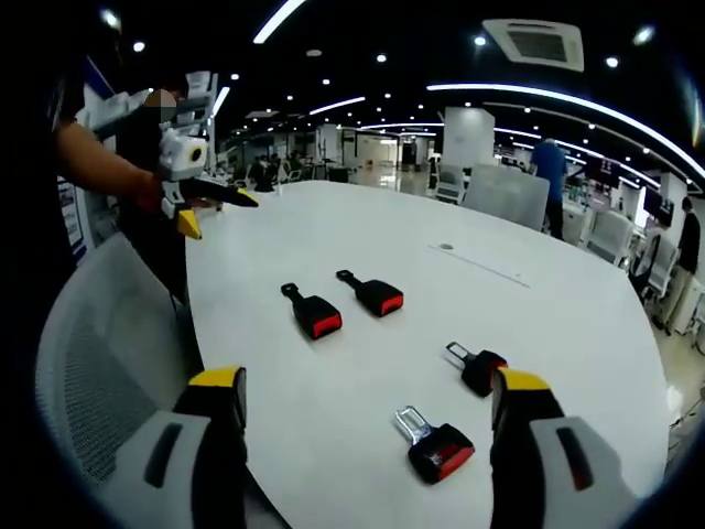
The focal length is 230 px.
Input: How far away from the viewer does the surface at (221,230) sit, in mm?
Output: 717 millimetres
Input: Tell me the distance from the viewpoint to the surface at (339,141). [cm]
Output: 605.7 centimetres
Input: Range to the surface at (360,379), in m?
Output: 0.248 metres
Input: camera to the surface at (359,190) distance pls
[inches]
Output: 54.1 inches
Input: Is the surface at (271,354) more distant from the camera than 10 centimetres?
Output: yes
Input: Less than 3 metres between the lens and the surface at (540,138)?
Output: no
